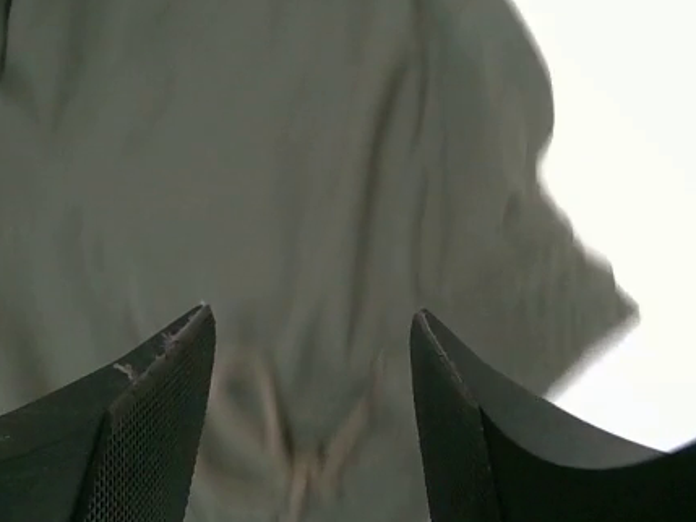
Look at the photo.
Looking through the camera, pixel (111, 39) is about 30.5 centimeters away.
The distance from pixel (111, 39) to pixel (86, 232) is 9.6 centimeters.
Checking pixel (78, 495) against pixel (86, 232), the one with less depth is pixel (78, 495).
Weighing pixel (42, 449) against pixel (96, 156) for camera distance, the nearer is pixel (42, 449).
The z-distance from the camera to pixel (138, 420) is 9.1 centimeters.
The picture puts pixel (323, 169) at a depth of 30.6 centimeters.
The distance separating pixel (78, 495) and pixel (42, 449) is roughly 0.7 centimeters.
